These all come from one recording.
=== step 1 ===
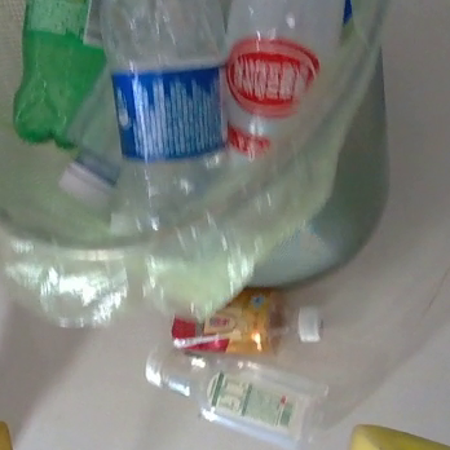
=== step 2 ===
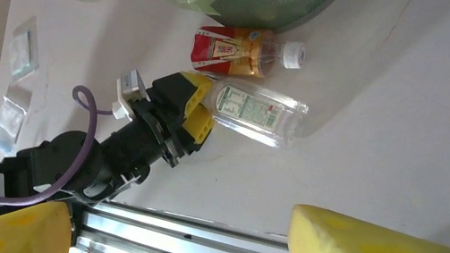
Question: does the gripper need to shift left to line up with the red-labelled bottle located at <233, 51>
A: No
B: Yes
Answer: A

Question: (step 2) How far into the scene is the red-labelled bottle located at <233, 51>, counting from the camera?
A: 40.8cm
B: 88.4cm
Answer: A

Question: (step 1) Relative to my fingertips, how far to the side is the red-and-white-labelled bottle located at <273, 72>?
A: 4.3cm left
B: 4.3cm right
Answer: B

